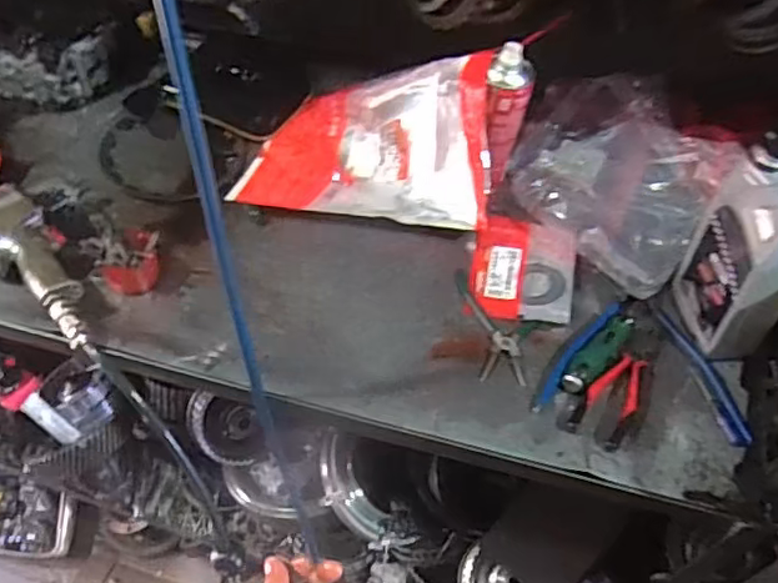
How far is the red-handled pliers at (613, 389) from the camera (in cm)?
76.1
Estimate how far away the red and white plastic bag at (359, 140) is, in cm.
90.6
